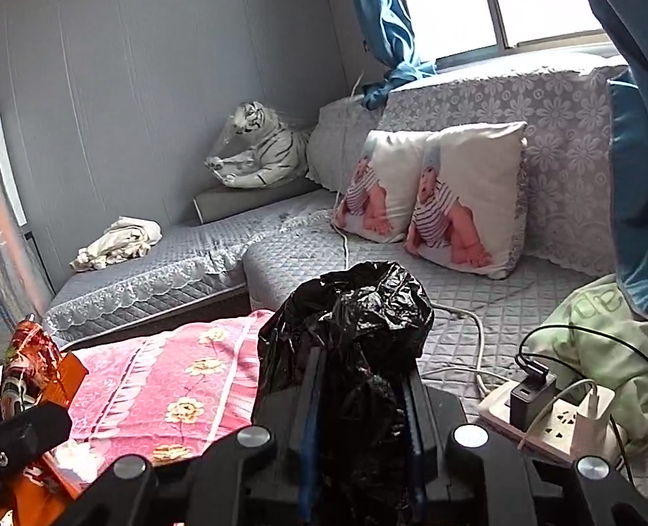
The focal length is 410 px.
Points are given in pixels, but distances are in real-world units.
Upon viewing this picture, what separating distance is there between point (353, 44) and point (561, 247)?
2.019 meters

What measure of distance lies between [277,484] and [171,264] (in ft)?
5.358

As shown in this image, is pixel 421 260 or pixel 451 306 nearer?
pixel 451 306

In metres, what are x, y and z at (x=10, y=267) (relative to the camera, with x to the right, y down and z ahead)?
(-1.663, 0.036, 1.684)

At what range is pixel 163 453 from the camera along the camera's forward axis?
38.1 cm

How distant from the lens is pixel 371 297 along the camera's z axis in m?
0.121

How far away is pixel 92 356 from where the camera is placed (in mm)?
631

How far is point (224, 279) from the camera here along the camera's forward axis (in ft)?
5.245

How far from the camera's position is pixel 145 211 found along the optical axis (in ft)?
7.760

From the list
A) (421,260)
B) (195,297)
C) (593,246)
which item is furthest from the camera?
(195,297)

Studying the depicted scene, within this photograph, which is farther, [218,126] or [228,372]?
[218,126]

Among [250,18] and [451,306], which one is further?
[250,18]

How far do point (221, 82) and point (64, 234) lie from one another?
1378mm

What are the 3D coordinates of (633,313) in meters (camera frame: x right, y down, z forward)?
(0.442, 0.077, 0.461)

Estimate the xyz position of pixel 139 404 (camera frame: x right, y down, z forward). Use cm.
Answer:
(-24.6, 18.6, 47.7)

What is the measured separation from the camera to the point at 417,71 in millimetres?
1615

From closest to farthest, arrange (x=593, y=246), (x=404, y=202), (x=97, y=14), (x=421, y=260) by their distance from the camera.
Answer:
1. (x=593, y=246)
2. (x=421, y=260)
3. (x=404, y=202)
4. (x=97, y=14)

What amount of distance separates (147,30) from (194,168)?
0.960 m

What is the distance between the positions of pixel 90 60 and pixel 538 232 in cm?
255.3

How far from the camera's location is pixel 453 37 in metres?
1.691

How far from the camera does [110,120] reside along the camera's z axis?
2155 mm

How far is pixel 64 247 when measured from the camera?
222.4 cm

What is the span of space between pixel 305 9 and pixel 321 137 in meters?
1.012
